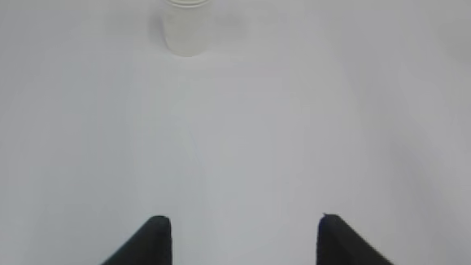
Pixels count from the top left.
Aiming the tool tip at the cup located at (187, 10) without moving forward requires 60 millimetres to the left and 47 millimetres up.
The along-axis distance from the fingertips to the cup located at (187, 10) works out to 366 millimetres.
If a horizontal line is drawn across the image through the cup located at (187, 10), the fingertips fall below it.
